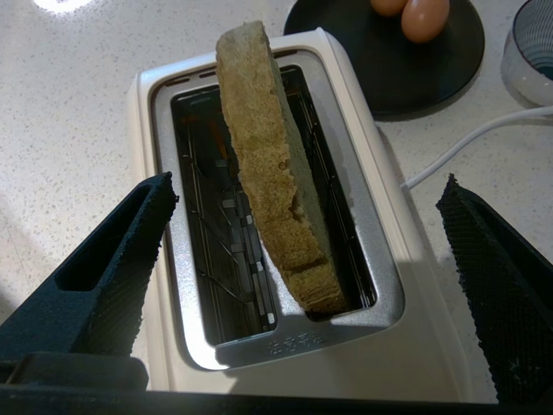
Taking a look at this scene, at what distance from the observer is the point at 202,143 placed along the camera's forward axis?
17.7 centimetres

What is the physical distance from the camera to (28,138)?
14.81 inches

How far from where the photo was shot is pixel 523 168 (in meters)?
0.347

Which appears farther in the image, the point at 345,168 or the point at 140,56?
the point at 140,56

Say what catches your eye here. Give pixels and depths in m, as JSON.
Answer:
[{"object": "bread", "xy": [271, 173], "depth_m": 0.105}]

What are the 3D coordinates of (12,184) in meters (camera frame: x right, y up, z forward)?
(-0.259, 0.022, 0.358)

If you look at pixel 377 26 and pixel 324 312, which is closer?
pixel 324 312

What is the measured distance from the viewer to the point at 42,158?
366mm

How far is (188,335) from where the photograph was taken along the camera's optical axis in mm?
138

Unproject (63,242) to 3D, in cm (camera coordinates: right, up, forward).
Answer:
(-19.3, -3.2, 33.1)

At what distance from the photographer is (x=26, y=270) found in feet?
1.067

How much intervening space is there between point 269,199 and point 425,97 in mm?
307

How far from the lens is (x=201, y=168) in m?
0.172

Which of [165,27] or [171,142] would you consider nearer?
[171,142]

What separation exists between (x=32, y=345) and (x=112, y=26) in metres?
0.454

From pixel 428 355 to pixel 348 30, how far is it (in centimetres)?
34.4

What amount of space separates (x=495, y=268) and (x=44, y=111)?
0.438 metres

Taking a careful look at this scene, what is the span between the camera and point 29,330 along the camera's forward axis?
6.6cm
